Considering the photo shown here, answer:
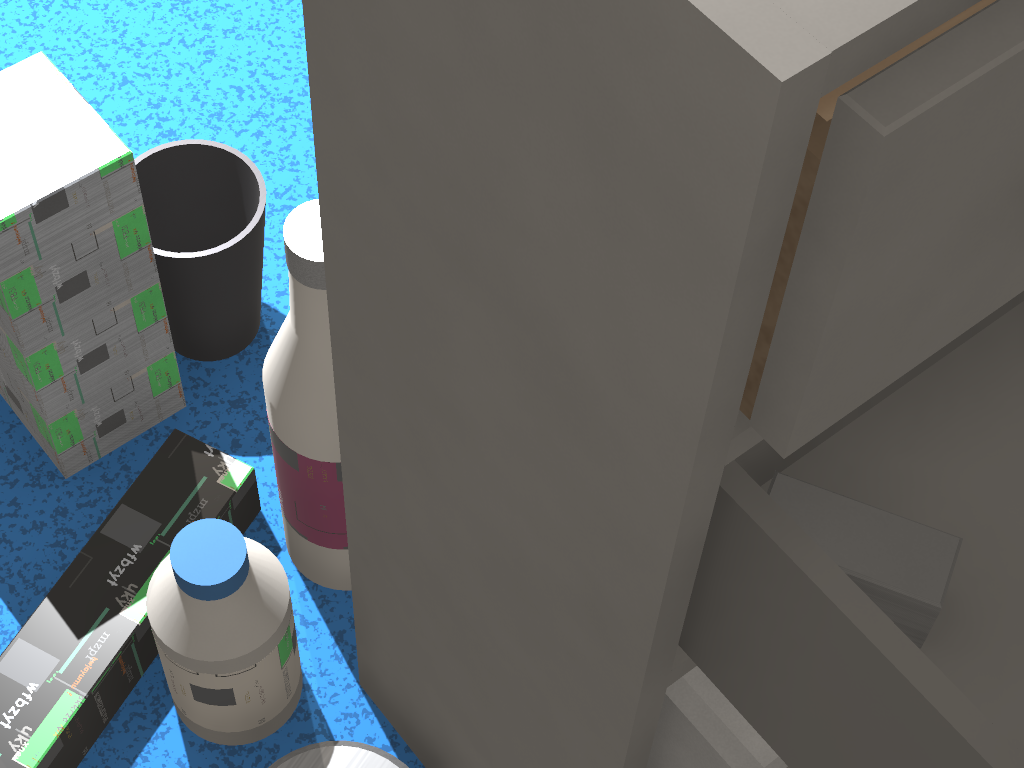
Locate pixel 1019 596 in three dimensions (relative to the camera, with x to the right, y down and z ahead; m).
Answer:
(0.153, 0.064, 0.538)

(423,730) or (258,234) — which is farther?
(258,234)

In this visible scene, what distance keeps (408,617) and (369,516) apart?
0.167 feet

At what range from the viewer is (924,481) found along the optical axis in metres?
0.560

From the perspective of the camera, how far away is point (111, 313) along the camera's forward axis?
793 mm

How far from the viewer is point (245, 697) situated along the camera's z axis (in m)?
0.750

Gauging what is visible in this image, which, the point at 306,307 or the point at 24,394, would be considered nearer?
the point at 306,307

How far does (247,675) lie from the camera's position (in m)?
0.734

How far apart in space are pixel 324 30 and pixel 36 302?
1.115ft

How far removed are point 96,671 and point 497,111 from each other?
1.452 feet

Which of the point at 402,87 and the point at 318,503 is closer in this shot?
the point at 402,87

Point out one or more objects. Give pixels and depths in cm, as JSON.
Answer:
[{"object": "bottle", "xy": [225, 634], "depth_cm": 71.2}]

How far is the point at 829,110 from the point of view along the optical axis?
47.3 cm

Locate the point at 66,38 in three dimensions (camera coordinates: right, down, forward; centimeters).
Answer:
(-25.6, -19.9, 102.3)

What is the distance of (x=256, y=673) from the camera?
73.7 cm

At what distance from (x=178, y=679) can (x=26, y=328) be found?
16.3 cm

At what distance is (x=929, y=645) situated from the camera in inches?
20.79

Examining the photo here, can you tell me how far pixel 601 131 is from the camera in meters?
0.366
